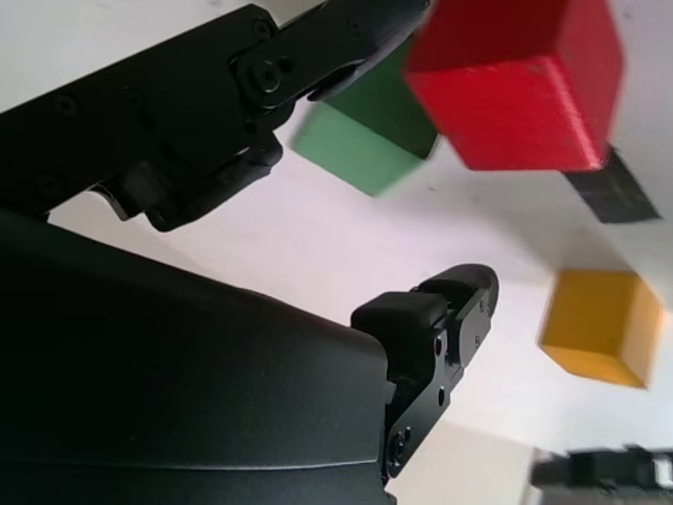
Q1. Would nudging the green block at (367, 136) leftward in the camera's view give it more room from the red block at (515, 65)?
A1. yes

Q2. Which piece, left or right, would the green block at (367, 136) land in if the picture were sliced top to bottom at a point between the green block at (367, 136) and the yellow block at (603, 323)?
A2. left

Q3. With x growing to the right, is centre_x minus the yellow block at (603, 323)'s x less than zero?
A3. yes

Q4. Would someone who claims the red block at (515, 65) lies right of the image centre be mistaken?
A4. no

